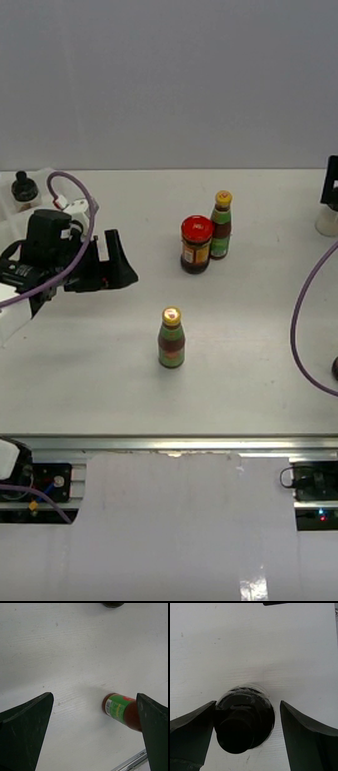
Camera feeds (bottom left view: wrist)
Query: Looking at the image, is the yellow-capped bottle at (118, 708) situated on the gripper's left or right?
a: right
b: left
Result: a: right
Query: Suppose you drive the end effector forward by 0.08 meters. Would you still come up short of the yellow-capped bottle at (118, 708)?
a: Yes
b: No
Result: b: No
